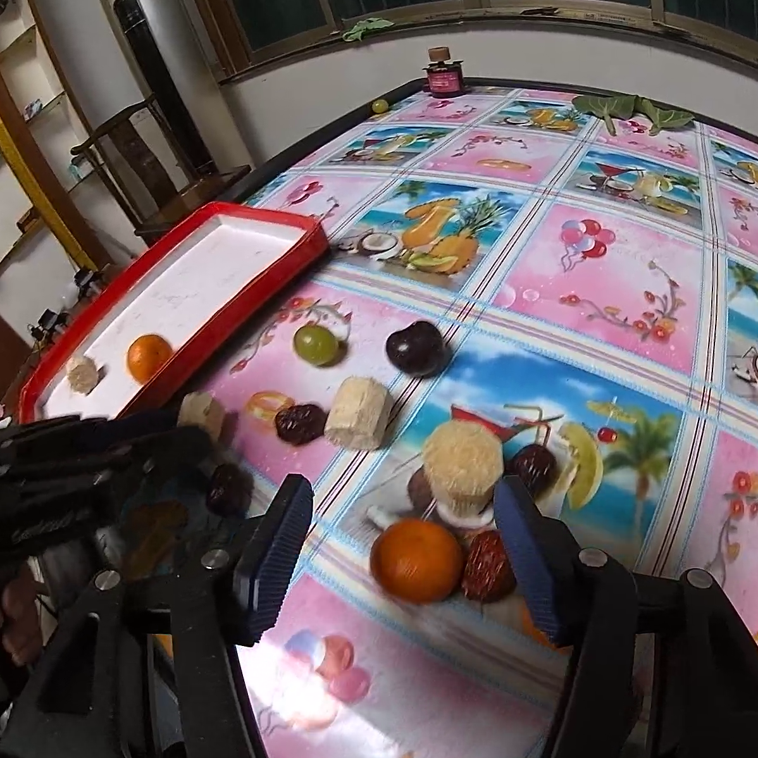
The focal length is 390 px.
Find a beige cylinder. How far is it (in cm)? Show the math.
Pixel: (460, 465)
Opposite edges: (421, 468), (503, 468)
Size in the image = 503 - 421 = 82 px
Actual size ~ 3.0 cm
Distance = focal length * actual size / size in the image = 390 * 3.0 / 82 = 14.3 cm
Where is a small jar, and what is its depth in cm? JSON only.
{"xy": [445, 76], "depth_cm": 47.7}
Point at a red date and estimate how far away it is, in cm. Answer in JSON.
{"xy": [488, 567], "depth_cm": 12.9}
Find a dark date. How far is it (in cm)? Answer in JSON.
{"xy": [226, 487], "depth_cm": 17.4}
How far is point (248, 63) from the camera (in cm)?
137.8
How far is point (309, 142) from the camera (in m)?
0.492
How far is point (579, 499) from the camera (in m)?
0.151
